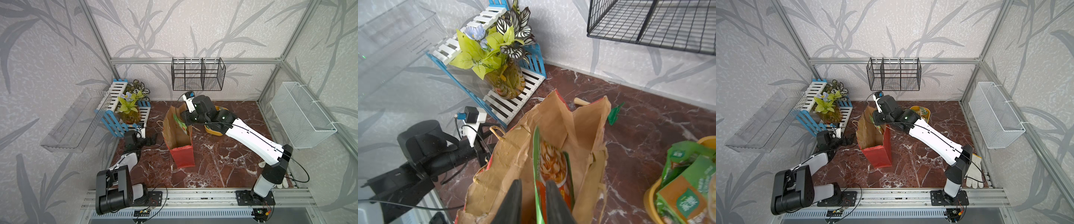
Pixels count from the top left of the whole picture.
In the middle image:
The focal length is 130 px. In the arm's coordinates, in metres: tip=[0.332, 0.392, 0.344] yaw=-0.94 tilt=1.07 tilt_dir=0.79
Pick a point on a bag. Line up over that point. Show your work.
Bag: pixel (511, 155)
Going straight down, the gripper lands at: (565, 197)
Offset right in the picture ≈ -0.079 m
Offset up in the picture ≈ 0.059 m
Picture right, in the arm's axes = (cos(yaw), sin(yaw)) = (cos(-0.94), sin(-0.94)) = (0.590, -0.808)
Picture up, in the arm's axes = (-sin(yaw), cos(yaw)) = (0.808, 0.590)
Move = offset right * picture right + offset up * picture up = -0.079 * (0.590, -0.808) + 0.059 * (0.808, 0.590) = (0.001, 0.099) m
Goal = tip + move = (0.332, 0.392) + (0.001, 0.099) = (0.333, 0.491) m
Distance to move = sqrt(0.001^2 + 0.099^2) = 0.099 m
Already lined up (within 0.02 m)? 0.099 >= 0.02, so no
